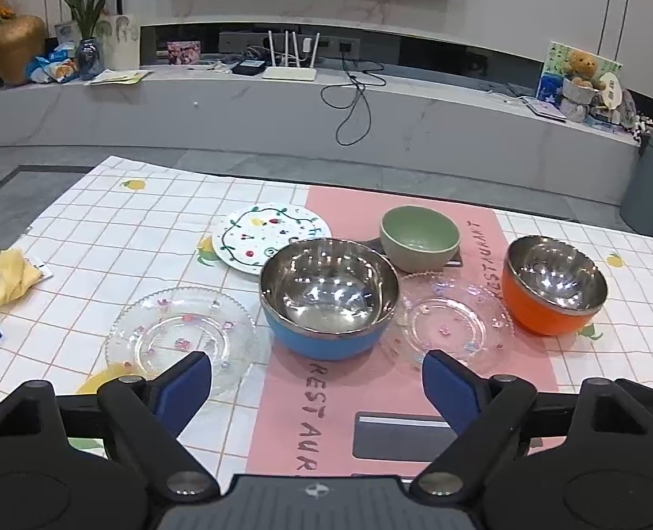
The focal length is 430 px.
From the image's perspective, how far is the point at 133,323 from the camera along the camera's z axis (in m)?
0.398

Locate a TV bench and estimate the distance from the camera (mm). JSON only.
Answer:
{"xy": [303, 111], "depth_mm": 1475}

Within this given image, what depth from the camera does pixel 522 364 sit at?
1.315 feet

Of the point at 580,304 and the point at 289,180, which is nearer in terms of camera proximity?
the point at 580,304

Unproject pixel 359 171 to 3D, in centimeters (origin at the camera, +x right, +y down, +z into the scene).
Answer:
(12.1, -33.9, 154.4)

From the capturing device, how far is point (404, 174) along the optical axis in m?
1.557

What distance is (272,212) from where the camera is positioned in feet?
1.850

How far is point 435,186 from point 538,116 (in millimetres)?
497

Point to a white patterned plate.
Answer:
(270, 238)

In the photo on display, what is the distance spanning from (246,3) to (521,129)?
1.169 meters

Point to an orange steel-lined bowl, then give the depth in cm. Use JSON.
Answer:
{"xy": [554, 284], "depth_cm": 43.9}

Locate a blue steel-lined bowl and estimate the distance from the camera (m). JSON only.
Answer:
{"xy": [329, 297], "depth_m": 0.406}

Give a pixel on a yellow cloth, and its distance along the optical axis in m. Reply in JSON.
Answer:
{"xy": [12, 278], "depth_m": 0.393}

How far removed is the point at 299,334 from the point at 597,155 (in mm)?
1633

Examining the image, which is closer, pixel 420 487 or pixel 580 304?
pixel 420 487

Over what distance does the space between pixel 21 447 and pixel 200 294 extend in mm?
388

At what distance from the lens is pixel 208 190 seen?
24.22 inches

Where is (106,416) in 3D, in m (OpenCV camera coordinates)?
(-0.049, 0.034, 0.083)

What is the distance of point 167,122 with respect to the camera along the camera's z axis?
60.76 inches

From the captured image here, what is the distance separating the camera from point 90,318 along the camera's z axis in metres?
0.404

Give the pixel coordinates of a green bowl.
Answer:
[420,238]

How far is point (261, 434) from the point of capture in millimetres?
329

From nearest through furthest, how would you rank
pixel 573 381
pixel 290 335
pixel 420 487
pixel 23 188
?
1. pixel 420 487
2. pixel 290 335
3. pixel 573 381
4. pixel 23 188
